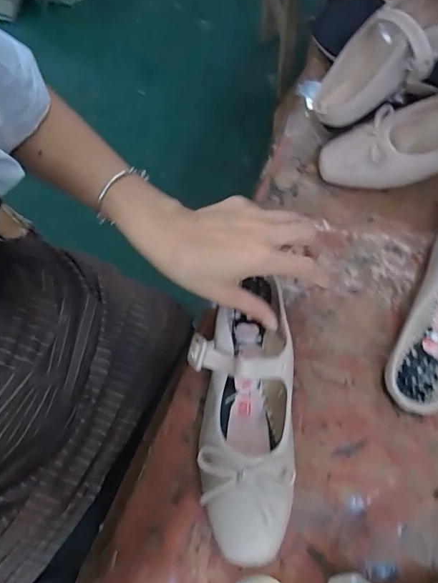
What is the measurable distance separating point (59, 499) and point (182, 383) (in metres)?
0.162

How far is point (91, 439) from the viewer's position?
0.434 meters

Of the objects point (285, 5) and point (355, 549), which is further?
point (285, 5)

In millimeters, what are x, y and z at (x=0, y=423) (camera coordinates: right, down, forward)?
(-187, 114, 373)

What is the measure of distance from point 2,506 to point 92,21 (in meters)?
1.860

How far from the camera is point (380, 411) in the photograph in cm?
36.5

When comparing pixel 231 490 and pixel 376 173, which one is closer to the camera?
pixel 231 490

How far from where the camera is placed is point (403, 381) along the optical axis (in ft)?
1.191

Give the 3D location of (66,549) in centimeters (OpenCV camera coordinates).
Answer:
(-13.8, 23.6, 39.4)

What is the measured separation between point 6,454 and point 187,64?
1.559 metres

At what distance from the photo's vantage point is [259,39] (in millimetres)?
1513

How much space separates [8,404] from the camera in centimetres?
37.4

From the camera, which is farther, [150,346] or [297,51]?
[297,51]

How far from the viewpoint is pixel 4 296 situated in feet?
1.264

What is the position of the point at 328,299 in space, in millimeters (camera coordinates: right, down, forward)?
(111, 8, 408)

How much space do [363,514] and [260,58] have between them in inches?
62.54

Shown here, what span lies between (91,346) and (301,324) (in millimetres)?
215

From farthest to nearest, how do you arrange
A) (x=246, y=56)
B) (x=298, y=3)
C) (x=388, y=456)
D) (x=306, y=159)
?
1. (x=246, y=56)
2. (x=298, y=3)
3. (x=306, y=159)
4. (x=388, y=456)

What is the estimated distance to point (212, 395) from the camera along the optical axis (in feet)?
1.162

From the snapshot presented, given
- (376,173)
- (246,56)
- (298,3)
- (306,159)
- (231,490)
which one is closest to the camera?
(231,490)

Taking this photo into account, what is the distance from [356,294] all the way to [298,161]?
0.171 meters

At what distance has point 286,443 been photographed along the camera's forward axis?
31.6 cm

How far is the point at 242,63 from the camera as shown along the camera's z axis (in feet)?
5.332
